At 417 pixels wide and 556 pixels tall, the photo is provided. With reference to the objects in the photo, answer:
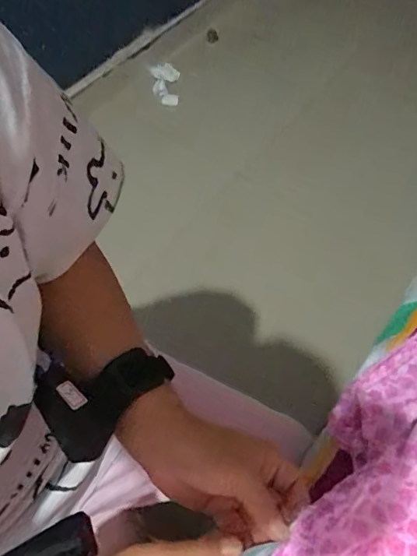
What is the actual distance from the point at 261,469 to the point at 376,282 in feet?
3.76

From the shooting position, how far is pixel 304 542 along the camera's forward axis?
305 mm

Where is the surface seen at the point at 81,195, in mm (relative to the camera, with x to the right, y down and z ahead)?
(-94, -60, 326)

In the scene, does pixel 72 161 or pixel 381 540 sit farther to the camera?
pixel 381 540

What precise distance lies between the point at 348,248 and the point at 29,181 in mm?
1241

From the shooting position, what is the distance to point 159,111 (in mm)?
1571

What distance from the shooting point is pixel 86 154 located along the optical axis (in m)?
0.32

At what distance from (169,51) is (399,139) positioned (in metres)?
0.91

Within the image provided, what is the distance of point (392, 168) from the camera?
3.805ft

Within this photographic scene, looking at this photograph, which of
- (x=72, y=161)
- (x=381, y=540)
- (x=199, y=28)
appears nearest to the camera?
(x=72, y=161)

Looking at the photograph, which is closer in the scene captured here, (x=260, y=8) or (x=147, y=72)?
(x=260, y=8)

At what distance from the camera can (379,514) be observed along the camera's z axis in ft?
1.08

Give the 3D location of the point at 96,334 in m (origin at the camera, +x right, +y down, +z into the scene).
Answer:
(-0.089, 0.045, 0.352)

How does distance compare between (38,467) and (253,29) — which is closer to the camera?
(38,467)

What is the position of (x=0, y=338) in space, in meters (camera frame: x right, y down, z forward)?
(-0.130, 0.038, 0.278)

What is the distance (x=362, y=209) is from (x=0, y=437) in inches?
46.43

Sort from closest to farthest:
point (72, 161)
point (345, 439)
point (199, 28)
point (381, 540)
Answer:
point (72, 161)
point (381, 540)
point (345, 439)
point (199, 28)

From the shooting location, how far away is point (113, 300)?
375 mm

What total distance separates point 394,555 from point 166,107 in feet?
4.83

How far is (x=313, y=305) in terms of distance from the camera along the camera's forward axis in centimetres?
153.1

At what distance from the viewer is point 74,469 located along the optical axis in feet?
1.47

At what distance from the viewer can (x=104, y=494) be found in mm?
483

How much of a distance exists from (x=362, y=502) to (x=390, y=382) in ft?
0.64
